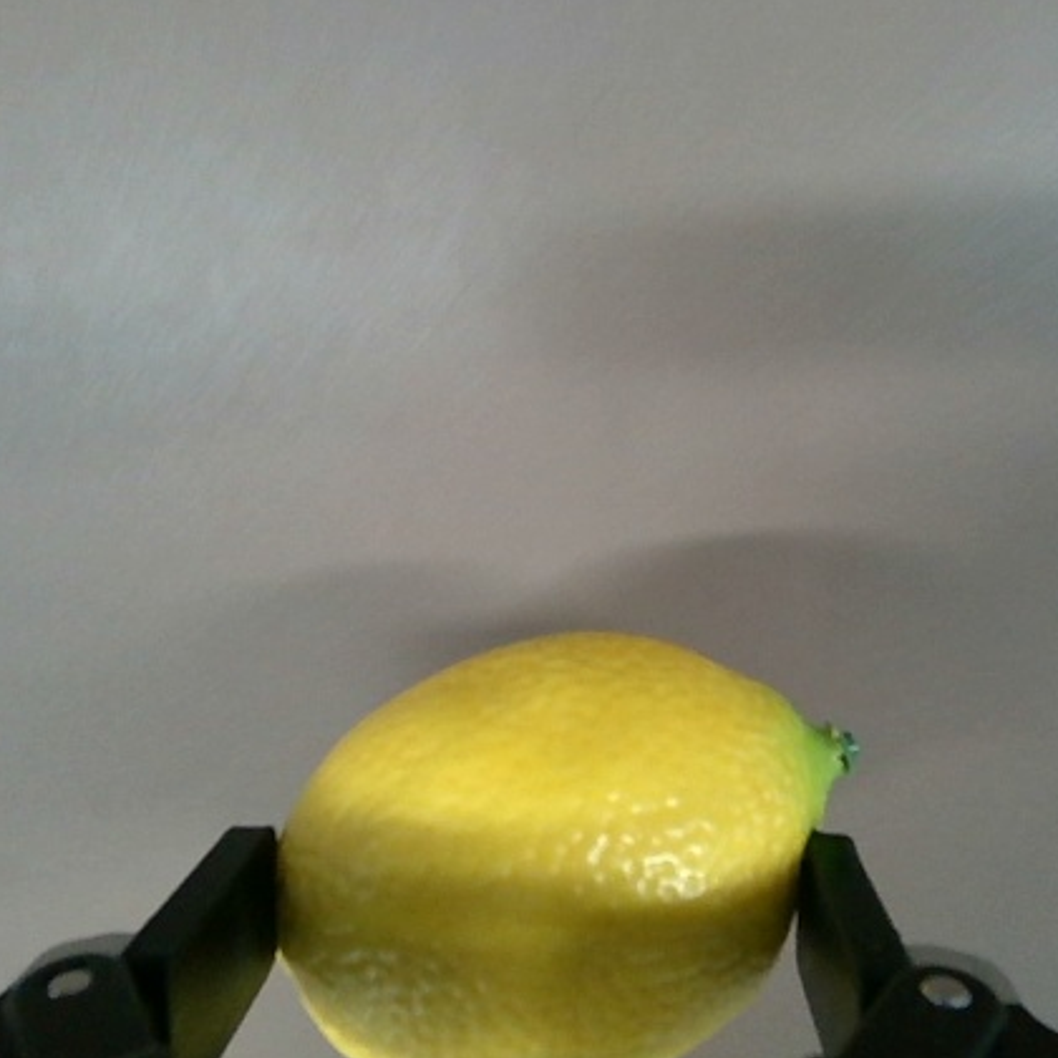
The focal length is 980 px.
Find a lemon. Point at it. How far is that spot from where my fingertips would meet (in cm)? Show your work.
Where the fingertips would meet: at (538, 888), depth ≈ 16.4 cm
Lemon: at (537, 862), depth ≈ 12.9 cm
Ahead = object depth - fingertip depth = 12.9 - 16.4 = -3.5 cm
Right of the fingertips ≈ 0.2 cm
Down from the fingertips ≈ -1.7 cm
Total distance = √(ahead² + right² + down²) = √((-3.5)² + 0.2² + (-1.7)²) = 3.9 cm
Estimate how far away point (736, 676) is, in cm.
16.1
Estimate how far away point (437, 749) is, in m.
0.140
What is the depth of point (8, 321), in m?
0.197
